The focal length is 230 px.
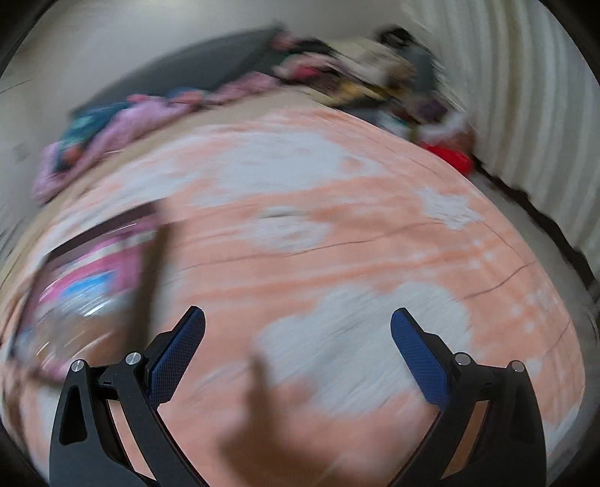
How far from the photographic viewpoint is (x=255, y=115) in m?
0.675

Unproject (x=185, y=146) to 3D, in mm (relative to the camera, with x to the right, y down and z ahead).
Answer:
(-317, -280, 547)

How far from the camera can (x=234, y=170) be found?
0.350 metres

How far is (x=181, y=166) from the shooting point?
1.409ft

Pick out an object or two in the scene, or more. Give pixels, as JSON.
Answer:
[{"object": "ribbed wall", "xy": [533, 124]}]

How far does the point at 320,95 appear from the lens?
121.0cm

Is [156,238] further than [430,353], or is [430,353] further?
[156,238]

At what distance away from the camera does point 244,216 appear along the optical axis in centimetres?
24.5

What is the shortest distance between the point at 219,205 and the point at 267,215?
0.254 ft

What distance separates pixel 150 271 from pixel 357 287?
201 mm

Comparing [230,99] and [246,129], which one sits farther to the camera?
[230,99]

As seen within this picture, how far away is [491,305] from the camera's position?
0.130 metres

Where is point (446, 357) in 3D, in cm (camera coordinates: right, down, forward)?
(5.4, 4.1, 6.4)

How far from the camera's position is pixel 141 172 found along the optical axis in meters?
0.472

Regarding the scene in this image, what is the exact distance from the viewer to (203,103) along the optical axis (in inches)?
45.47

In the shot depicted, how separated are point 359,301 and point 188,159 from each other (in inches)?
18.94

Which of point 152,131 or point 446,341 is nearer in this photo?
point 446,341

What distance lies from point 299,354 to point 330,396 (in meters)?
0.034
